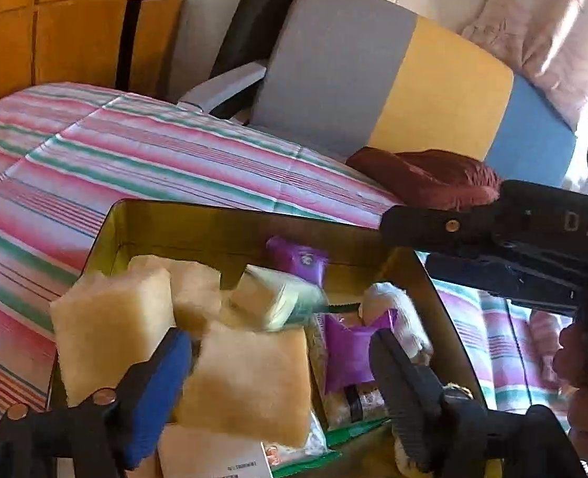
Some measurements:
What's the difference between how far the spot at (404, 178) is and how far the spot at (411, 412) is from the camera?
Just about 374 mm.
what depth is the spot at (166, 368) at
It's 94 mm away.
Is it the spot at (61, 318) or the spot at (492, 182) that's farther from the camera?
My answer is the spot at (492, 182).
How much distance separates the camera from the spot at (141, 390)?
Looks like 76 mm.
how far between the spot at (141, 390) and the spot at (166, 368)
They're about 18 mm apart.
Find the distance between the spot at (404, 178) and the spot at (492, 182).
About 280 mm apart.
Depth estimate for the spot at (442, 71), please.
That's 819 mm.
